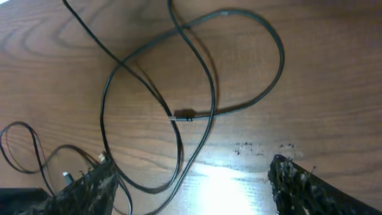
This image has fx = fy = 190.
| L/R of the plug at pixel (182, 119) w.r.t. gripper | Left. |
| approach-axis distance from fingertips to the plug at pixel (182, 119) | 18 cm. |
